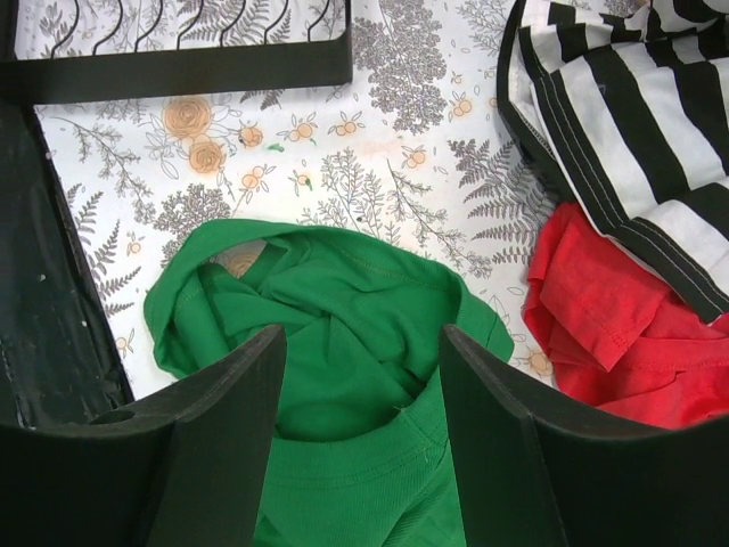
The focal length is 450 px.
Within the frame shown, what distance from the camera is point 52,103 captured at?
352mm

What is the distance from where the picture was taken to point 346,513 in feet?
0.779

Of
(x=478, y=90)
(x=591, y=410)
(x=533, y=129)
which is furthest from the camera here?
(x=478, y=90)

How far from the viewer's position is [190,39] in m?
0.368

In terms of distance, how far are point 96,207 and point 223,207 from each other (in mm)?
102

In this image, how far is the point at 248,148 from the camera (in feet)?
1.180

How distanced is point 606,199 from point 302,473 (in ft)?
0.813

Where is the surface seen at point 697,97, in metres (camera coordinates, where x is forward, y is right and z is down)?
(0.263, 0.198, -0.108)

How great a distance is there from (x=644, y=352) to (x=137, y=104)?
1.370ft

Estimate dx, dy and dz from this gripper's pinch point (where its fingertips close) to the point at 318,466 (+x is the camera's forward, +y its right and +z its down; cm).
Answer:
(9.4, -2.4, 8.3)

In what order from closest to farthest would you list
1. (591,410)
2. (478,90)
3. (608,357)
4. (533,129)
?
(591,410), (608,357), (533,129), (478,90)

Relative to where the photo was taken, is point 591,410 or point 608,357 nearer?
point 591,410

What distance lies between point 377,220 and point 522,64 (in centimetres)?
17.8

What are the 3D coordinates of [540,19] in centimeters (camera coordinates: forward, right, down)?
(33.5, 13.3, -19.6)

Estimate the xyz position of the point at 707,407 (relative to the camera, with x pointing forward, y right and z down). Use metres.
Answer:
(0.283, 0.219, 0.082)

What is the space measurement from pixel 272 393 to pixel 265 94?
309 mm

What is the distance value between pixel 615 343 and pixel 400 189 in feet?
0.605

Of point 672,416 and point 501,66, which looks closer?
point 672,416

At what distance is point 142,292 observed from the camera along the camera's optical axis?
338mm

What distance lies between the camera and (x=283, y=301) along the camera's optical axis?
291mm

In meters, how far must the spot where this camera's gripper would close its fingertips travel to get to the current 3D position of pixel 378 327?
0.132

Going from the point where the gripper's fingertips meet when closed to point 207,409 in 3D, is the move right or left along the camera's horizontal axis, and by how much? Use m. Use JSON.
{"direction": "left", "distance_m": 0.027}

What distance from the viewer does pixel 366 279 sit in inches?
11.80

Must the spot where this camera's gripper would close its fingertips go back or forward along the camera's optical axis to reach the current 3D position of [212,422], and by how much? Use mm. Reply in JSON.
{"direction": "back", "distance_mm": 69}

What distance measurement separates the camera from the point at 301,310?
0.289m

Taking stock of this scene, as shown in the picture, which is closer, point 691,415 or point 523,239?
point 691,415

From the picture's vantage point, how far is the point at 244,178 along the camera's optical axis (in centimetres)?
35.5
